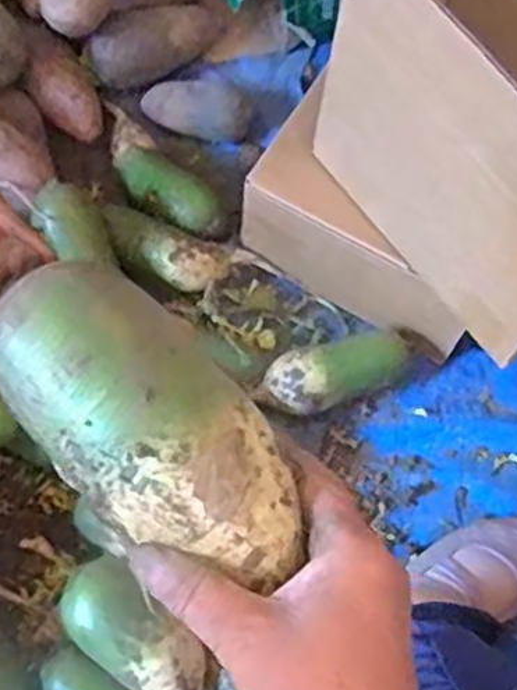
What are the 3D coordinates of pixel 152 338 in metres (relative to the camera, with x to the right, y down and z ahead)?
(-0.039, -0.002, 0.317)

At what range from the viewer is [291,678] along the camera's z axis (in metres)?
0.268

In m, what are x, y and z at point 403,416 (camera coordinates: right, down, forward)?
(0.137, 0.067, 0.793)

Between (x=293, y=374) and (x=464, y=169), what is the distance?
0.248 metres

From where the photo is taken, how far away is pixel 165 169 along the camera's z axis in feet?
2.800

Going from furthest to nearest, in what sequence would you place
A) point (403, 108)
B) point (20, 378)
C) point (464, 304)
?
point (464, 304), point (403, 108), point (20, 378)

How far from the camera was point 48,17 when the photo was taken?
33.55 inches

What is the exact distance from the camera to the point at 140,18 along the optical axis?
2.963 feet

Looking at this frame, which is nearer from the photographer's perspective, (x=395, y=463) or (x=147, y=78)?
(x=395, y=463)

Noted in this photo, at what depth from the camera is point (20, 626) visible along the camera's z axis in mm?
714

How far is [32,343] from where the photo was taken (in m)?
0.312

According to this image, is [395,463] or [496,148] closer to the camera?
[496,148]

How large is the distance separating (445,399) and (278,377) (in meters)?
0.165

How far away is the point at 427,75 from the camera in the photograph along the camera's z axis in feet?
1.875

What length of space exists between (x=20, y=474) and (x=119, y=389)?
1.664 ft

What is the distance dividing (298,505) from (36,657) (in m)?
0.456

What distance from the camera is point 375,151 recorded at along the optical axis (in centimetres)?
67.6

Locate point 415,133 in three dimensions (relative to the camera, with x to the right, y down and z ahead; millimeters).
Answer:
(114, -153, 621)

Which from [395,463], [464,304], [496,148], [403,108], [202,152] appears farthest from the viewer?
[202,152]

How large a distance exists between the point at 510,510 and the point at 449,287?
0.725ft

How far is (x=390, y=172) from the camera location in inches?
26.46
